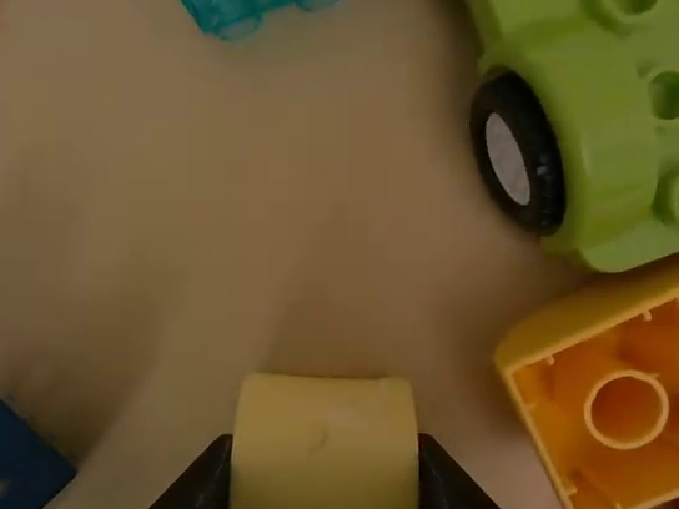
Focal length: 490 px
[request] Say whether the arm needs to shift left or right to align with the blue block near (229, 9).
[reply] From what I can see, left.
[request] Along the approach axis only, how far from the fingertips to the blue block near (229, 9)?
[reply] Still 1.3 inches.
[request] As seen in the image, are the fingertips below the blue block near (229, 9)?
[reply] Yes.
